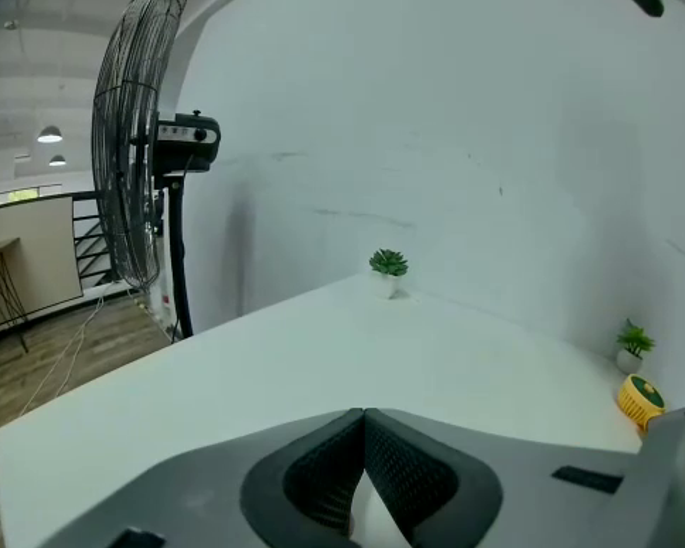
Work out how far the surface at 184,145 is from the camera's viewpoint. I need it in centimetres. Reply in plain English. The surface at 184,145 sits 42.2 cm from the camera.
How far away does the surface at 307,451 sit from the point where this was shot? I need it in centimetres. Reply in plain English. The camera sees the surface at 307,451 at a depth of 6.1 cm.
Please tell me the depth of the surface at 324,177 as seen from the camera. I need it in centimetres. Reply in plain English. Seen from the camera, the surface at 324,177 lies at a depth of 53.1 cm.
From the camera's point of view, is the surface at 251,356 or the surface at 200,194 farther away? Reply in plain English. Checking the surface at 200,194 against the surface at 251,356, the farther from the camera turns out to be the surface at 200,194.
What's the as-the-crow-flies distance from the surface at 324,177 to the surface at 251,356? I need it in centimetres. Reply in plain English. Going straight from the surface at 324,177 to the surface at 251,356 covers 47.8 cm.
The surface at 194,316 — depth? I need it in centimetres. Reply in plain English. From the viewpoint of this photo, the surface at 194,316 is 99.6 cm away.
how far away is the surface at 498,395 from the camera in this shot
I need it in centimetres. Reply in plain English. From the look of it, the surface at 498,395 is 15.6 cm from the camera.
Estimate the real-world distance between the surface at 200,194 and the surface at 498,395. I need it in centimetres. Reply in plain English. The surface at 200,194 and the surface at 498,395 sit about 110.6 cm from each other.
